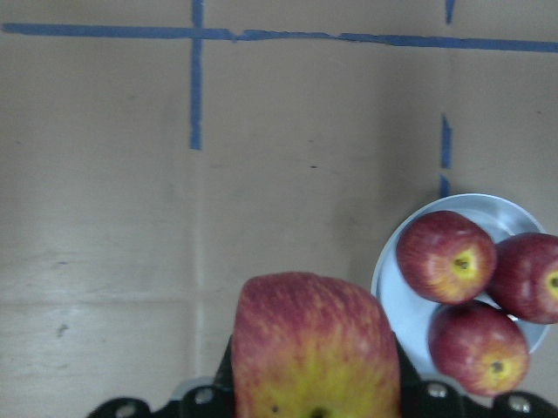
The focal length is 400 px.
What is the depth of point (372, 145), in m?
0.376
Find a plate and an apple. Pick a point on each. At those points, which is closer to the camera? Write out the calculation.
Plate: pixel (502, 218), depth: about 38.2 cm
Apple: pixel (315, 348), depth: about 11.1 cm
Comparison: 11.1 < 38.2
Closer: apple
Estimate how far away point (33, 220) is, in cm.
35.5
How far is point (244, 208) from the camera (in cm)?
37.0
